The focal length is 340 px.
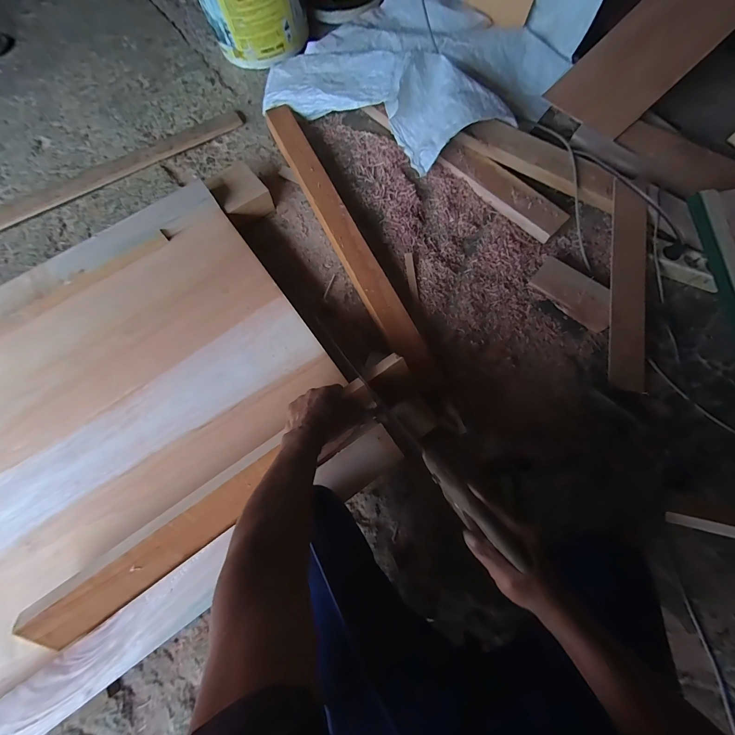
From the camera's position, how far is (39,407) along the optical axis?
640 mm

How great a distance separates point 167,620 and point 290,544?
0.371 metres

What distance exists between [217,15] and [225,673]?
4.274 feet

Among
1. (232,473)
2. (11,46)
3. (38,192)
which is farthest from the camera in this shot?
(11,46)

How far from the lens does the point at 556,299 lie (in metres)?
0.722

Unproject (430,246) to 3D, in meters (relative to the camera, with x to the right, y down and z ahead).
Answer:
(0.145, -0.279, 0.782)

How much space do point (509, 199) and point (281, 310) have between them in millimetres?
580

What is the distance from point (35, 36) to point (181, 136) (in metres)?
0.651

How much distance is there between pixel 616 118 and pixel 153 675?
166.6 cm

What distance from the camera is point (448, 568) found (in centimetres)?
61.0

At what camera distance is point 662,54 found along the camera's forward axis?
33.60 inches

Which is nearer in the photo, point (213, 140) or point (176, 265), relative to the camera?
point (176, 265)

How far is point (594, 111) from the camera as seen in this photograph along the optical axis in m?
0.972

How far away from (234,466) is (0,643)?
0.455m

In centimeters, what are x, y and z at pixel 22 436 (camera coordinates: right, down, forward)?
(-64.0, 12.8, 62.8)

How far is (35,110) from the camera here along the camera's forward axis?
3.096ft

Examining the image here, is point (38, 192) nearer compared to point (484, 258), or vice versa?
point (484, 258)

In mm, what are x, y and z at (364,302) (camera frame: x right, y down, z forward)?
(-8, -141, 733)

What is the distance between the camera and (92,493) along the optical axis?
0.576 m

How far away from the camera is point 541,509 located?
597 millimetres

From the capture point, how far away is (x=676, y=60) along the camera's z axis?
0.850 metres

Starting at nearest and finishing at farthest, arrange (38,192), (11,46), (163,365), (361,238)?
(163,365) < (361,238) < (38,192) < (11,46)

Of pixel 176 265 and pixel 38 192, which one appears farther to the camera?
pixel 38 192
